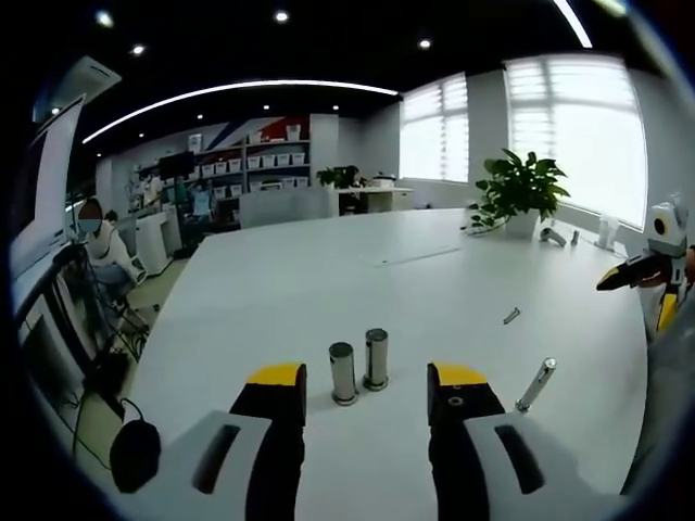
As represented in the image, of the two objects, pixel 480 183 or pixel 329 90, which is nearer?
pixel 480 183

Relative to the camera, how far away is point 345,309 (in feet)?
1.118

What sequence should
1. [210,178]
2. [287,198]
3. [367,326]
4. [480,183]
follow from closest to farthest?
[367,326] < [480,183] < [287,198] < [210,178]

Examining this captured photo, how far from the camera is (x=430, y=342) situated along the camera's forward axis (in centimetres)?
26.7

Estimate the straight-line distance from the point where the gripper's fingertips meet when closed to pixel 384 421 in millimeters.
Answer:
96

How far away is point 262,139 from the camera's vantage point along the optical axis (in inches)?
167.25

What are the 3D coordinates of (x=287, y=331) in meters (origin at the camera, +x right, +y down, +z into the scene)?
(-0.103, 0.090, 0.286)

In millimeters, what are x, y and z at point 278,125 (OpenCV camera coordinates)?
(-2010, -3290, 4413)

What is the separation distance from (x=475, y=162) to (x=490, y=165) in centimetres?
220.3

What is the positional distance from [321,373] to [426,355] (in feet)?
0.394

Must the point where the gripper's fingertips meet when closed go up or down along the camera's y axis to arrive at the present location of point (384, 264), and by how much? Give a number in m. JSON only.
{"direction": "up", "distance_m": 0.060}

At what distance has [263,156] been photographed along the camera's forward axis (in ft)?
14.169

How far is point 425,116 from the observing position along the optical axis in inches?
127.24

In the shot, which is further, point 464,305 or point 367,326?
point 464,305

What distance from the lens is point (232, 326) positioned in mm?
286

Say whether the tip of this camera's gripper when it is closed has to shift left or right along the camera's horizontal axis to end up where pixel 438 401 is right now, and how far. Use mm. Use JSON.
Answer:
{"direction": "right", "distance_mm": 26}

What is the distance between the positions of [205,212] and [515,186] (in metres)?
4.990

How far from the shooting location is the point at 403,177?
4.099m

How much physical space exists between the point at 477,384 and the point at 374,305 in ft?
0.892

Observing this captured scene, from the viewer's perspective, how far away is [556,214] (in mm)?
1720

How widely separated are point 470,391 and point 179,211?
4.241m

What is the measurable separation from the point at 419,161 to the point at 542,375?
405.5 centimetres

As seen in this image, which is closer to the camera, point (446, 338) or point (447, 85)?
point (446, 338)

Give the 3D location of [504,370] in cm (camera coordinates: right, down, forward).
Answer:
(16.1, 12.2, 20.7)

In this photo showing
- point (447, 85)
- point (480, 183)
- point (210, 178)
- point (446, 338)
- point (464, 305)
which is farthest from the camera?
point (210, 178)

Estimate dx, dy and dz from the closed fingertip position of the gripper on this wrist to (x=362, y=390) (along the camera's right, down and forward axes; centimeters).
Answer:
(-0.5, 6.5, 8.7)

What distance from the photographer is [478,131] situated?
2360 millimetres
